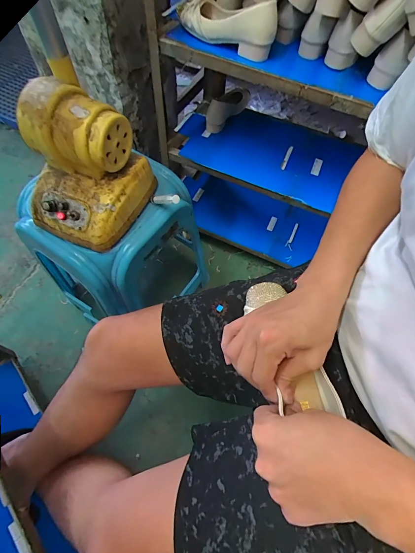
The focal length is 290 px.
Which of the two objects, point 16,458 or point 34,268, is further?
point 34,268

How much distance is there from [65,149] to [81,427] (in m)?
0.48

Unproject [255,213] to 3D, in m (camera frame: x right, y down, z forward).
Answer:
(0.185, -0.242, 1.099)

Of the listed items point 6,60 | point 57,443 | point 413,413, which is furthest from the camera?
point 6,60

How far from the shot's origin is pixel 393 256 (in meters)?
0.31

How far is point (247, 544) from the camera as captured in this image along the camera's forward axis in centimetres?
31.8

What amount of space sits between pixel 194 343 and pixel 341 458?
0.834ft

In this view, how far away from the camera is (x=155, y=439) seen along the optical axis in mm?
837

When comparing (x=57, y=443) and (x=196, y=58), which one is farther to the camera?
(x=196, y=58)

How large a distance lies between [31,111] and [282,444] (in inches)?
21.75

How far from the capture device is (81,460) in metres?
0.55

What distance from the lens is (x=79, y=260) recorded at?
57.1cm

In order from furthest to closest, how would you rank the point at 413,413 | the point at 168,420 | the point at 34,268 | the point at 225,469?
the point at 34,268
the point at 168,420
the point at 225,469
the point at 413,413

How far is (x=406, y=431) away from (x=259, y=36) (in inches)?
25.70

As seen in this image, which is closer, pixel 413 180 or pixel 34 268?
pixel 413 180

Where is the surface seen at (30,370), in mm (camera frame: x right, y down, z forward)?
(-553, 295, 893)

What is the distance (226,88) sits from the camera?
4.909ft

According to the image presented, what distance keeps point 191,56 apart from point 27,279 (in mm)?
899

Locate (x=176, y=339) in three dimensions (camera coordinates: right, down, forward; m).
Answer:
(-0.048, 0.098, 0.445)

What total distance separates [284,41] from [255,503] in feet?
2.68

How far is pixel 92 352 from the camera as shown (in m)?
0.46

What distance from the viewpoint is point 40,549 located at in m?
0.42

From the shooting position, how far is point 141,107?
31.25 inches
